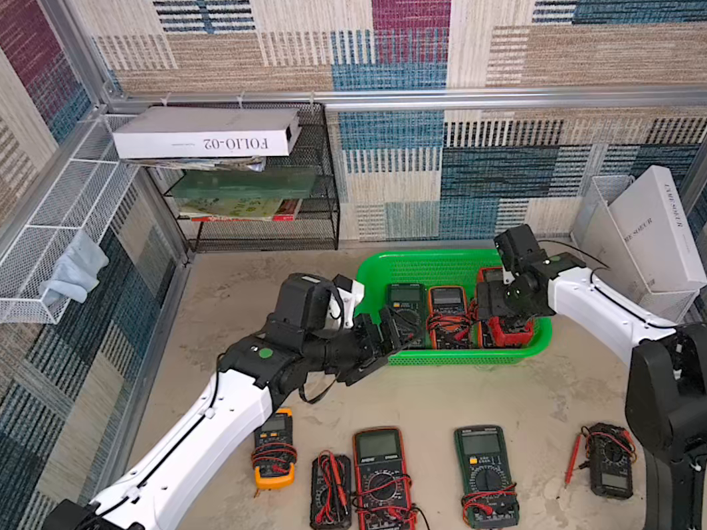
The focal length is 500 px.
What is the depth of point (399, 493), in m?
0.826
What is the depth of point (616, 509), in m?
0.839
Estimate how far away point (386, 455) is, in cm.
86.9
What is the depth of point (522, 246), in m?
0.795
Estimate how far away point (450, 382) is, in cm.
98.8
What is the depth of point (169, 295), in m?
1.205
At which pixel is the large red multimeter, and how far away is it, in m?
(383, 484), 0.830 m
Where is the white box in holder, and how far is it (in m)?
(650, 218), 0.983 m
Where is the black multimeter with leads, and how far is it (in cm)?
(330, 474), 83.9 cm
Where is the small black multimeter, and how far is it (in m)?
(599, 485), 0.833 m
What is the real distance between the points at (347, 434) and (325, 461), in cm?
7.7
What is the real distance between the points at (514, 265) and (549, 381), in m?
0.327
